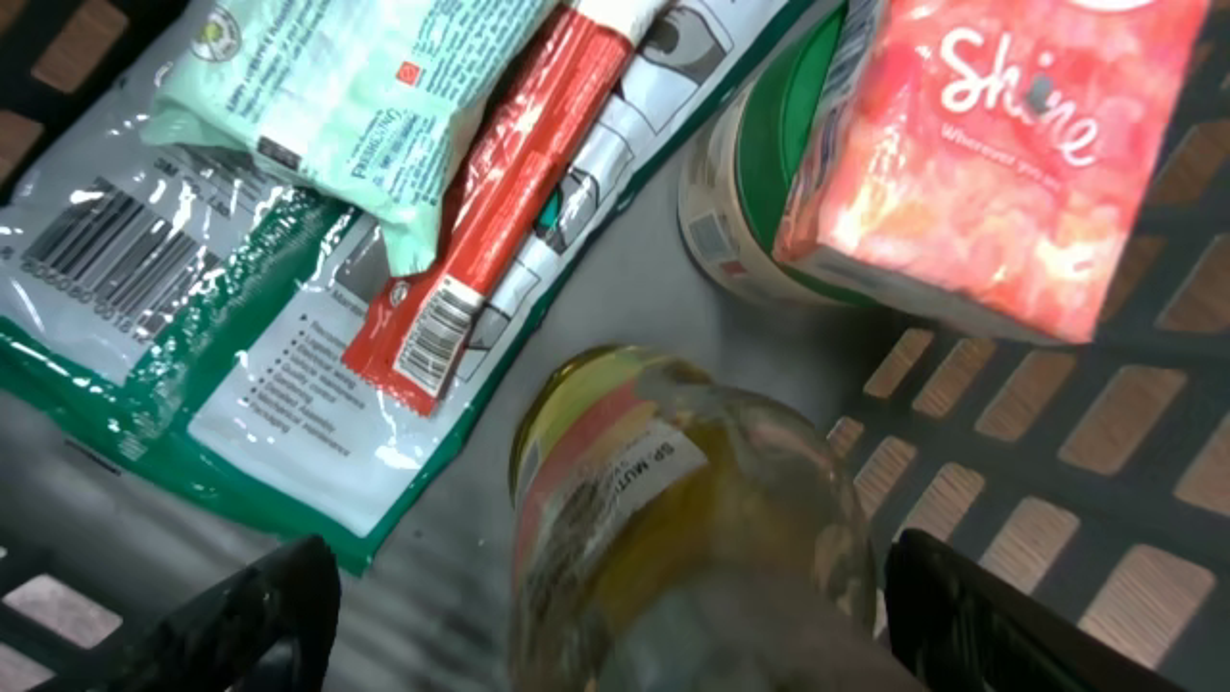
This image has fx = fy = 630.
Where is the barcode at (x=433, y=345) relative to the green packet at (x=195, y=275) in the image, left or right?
right
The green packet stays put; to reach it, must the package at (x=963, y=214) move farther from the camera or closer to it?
farther
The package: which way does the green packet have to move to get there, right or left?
right
